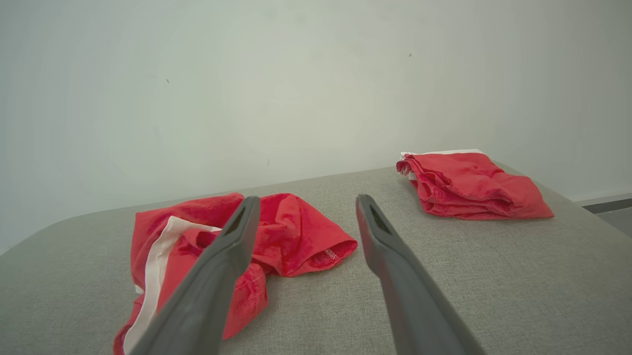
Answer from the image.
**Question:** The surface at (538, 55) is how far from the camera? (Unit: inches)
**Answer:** Around 21.1 inches.

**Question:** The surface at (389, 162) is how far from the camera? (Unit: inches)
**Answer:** Around 25.5 inches.

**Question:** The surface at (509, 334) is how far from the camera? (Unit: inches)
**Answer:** Around 7.4 inches.

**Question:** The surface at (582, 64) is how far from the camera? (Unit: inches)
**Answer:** Around 21.3 inches.

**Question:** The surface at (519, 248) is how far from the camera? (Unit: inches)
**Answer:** Around 10.1 inches.

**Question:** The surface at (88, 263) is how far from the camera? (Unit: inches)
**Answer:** Around 13.5 inches.

